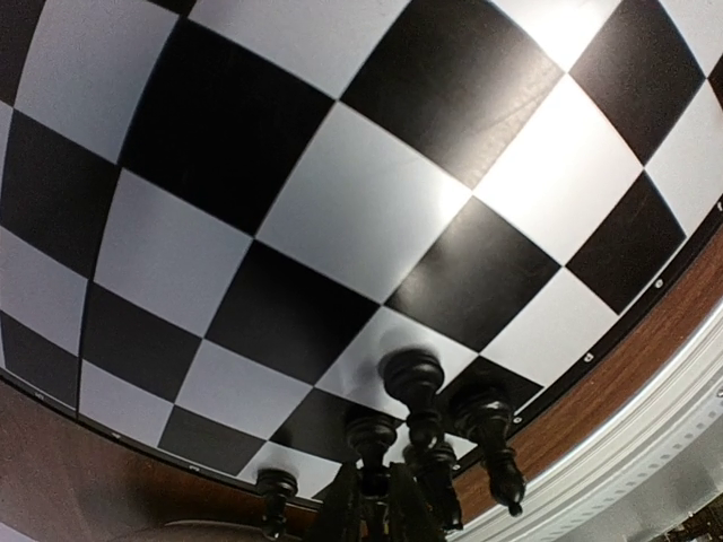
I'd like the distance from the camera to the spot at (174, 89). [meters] 0.056 meters
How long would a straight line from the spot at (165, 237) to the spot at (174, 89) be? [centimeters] 3.1 centimeters
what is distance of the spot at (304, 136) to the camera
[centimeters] 6.4 centimeters
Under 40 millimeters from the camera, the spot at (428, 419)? Nope
